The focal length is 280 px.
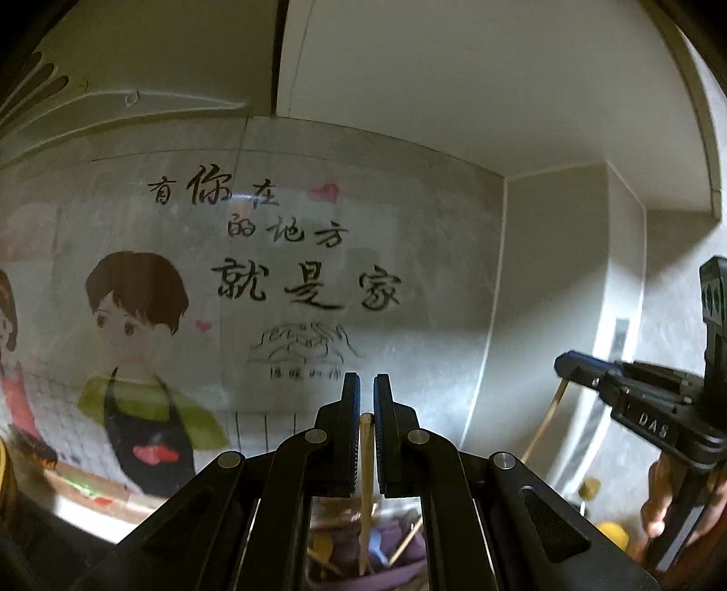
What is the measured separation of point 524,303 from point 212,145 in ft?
1.55

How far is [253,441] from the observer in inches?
13.50

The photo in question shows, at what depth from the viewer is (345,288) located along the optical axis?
1.131 ft

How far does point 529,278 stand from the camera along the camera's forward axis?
359mm

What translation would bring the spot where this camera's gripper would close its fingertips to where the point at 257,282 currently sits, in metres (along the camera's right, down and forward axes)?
(-0.125, -0.064, 0.180)

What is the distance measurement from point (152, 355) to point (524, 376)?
20.27 inches

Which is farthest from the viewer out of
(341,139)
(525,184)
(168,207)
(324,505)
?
(324,505)

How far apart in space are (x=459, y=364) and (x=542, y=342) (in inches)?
5.58

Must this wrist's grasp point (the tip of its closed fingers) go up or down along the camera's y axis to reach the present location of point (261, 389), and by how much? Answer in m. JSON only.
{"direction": "down", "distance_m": 0.072}

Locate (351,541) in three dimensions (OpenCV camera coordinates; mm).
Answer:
(-20, 363, 321)

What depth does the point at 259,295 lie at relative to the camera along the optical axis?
12.33 inches

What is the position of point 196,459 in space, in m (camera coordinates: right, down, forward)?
(-0.254, 0.229, 0.319)

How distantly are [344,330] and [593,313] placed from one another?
318mm

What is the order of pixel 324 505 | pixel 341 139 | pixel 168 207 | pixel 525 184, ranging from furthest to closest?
1. pixel 324 505
2. pixel 525 184
3. pixel 341 139
4. pixel 168 207

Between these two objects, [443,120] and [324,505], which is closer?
[443,120]

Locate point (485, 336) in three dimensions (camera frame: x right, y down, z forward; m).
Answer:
(0.199, 0.048, 0.433)

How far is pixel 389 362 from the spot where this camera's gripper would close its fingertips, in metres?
0.26

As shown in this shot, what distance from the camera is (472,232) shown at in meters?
0.39

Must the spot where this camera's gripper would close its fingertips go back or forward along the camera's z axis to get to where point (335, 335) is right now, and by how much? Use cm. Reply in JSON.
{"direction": "forward", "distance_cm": 22.2}

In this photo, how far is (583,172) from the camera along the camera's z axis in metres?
0.25

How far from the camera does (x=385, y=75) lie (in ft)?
0.63

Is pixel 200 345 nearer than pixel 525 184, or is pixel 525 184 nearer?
pixel 200 345

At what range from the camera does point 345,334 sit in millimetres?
356

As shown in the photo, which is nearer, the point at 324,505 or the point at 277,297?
the point at 277,297

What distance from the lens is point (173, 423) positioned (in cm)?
30.1

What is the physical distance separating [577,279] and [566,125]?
190 millimetres

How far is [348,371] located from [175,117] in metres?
0.41
